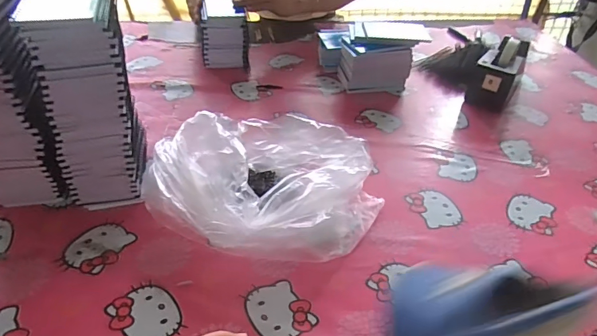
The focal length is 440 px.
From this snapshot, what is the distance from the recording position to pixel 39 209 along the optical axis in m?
0.625

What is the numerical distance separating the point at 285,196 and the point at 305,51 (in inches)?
24.33

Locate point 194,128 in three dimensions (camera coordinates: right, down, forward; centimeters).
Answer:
(-15.1, -5.8, 63.2)

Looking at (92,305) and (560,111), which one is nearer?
(92,305)

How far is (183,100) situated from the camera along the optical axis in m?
0.870

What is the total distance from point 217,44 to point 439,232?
0.602 m

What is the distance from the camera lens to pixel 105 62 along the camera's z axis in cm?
50.1

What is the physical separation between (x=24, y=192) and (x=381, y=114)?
0.623 metres

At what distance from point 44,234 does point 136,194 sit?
0.128 metres

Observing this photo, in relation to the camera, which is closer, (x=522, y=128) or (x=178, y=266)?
(x=178, y=266)

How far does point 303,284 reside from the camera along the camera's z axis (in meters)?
0.557

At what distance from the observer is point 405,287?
255mm

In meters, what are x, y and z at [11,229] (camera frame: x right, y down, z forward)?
(-0.393, 0.084, 0.598)

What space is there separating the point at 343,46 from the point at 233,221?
1.680 ft

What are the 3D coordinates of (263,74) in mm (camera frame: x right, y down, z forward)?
(-79, -208, 976)

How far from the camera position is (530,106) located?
0.941 metres

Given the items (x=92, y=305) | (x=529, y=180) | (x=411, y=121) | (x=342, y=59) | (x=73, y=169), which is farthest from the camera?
(x=342, y=59)

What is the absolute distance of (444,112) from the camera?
904mm

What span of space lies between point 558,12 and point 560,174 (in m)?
1.628

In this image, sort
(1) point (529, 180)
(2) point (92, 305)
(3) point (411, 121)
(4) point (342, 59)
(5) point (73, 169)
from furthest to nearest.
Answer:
(4) point (342, 59)
(3) point (411, 121)
(1) point (529, 180)
(5) point (73, 169)
(2) point (92, 305)

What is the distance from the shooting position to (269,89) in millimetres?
921

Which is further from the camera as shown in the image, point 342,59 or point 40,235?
point 342,59

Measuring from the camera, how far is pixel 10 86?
51.5 cm
